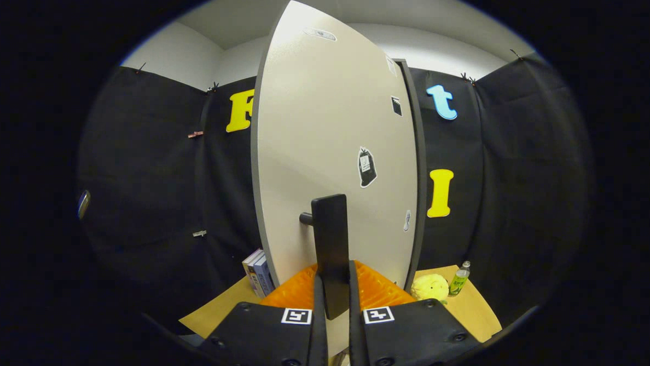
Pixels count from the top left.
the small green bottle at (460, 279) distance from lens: 43.3 cm
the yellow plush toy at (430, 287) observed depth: 48.9 cm
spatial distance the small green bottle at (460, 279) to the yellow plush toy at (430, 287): 12.8 cm
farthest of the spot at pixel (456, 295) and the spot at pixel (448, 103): the spot at pixel (448, 103)
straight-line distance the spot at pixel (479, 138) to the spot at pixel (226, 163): 155.3 cm
